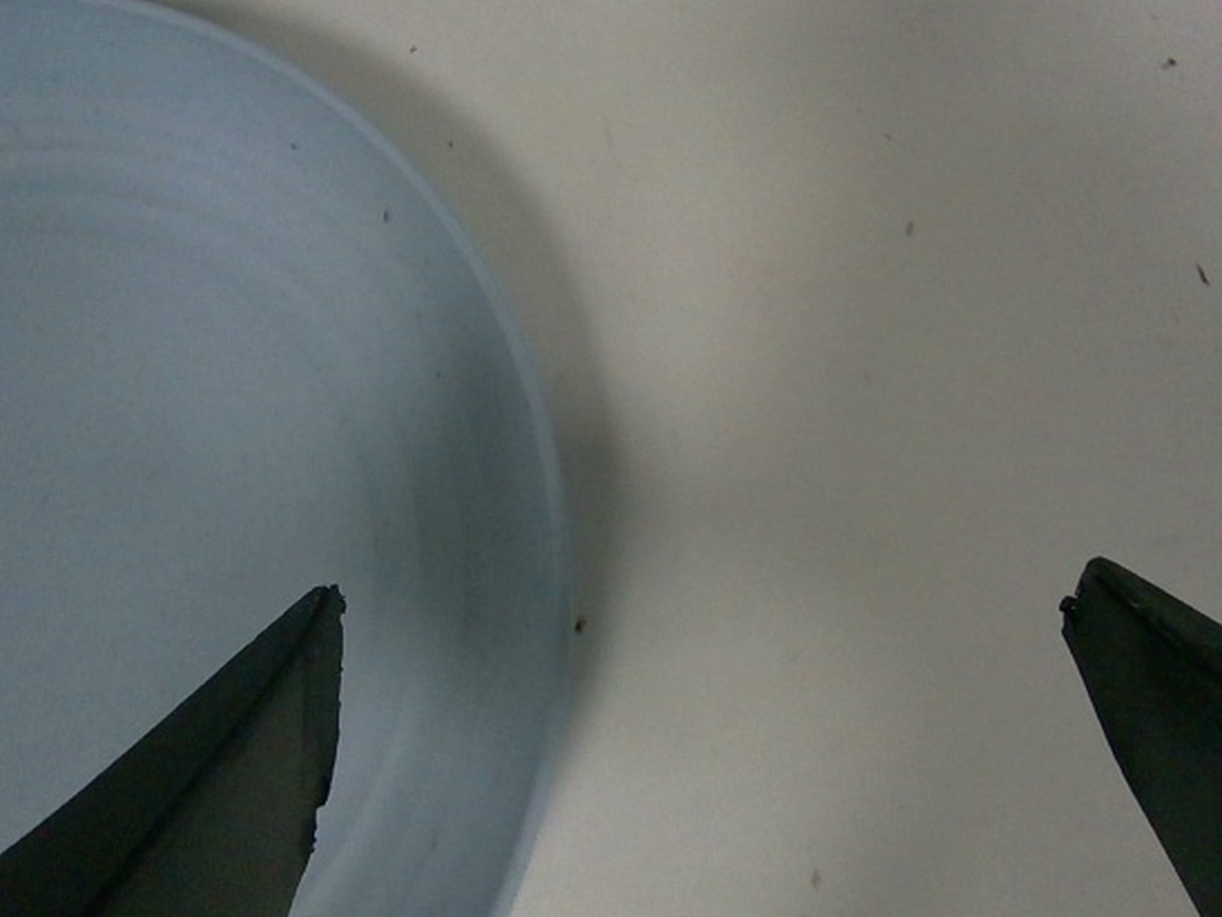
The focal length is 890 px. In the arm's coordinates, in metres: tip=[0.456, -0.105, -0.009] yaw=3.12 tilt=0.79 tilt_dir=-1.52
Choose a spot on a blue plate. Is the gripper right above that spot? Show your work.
Blue plate: pixel (206, 371)
Spot straight below the gripper: (659, 606)
Gap right in the image: about -0.088 m
Gap up in the image: about 0.043 m
Image right, in the arm's axes = (cos(yaw), sin(yaw)) = (cos(3.12), sin(3.12)) = (-1.000, 0.022)
Image up, in the arm's axes = (-sin(yaw), cos(yaw)) = (-0.022, -1.000)
Move = gap right * image right + gap up * image up = -0.088 * (-1.000, 0.022) + 0.043 * (-0.022, -1.000) = (0.087, -0.045) m
Target = tip + move = (0.456, -0.105) + (0.087, -0.045) = (0.543, -0.150) m
Length of the move = sqrt(0.087^2 + (-0.045)^2) = 0.098 m
Lined up (within 0.02 m)? 0.098 >= 0.02, so no
